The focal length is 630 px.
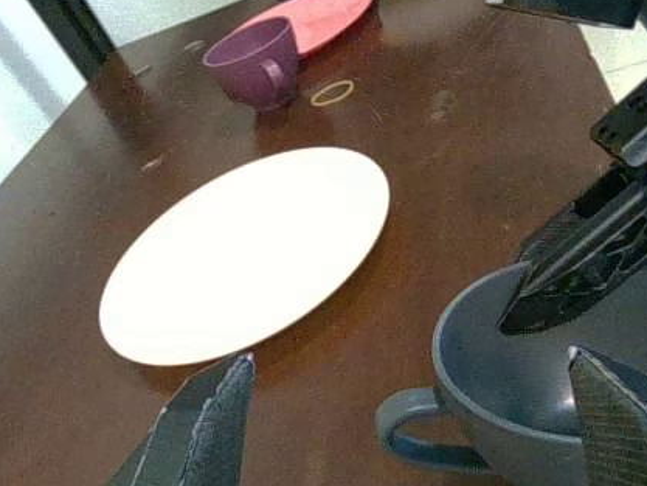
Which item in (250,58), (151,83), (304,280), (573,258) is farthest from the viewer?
(151,83)

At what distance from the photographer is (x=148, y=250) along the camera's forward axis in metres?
0.481

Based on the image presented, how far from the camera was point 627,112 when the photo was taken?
0.213 meters

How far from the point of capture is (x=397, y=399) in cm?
21.8

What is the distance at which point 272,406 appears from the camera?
318 mm

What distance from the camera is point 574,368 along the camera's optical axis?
10.7 cm

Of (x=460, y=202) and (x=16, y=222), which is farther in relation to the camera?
(x=16, y=222)

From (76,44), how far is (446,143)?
938mm

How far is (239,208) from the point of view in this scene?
484 millimetres

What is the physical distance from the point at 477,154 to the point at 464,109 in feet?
0.223

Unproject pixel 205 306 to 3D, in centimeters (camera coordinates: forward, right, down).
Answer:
(40.9, -7.6, 4.1)

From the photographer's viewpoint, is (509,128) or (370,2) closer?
(509,128)

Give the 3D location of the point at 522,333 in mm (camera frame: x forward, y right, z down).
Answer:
(232, 74, 33)

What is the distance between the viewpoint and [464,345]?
8.99 inches

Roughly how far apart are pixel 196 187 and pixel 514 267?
379mm

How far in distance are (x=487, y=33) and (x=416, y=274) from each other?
308 millimetres

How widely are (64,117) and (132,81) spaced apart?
0.335 ft

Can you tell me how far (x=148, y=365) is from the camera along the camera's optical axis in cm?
38.6

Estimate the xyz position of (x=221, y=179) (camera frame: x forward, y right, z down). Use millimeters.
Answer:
(521, -82, -51)

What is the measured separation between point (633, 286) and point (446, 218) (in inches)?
6.76

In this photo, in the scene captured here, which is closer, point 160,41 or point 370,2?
point 370,2

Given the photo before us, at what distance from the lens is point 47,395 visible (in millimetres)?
402

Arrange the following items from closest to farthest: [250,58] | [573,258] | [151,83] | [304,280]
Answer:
1. [573,258]
2. [304,280]
3. [250,58]
4. [151,83]
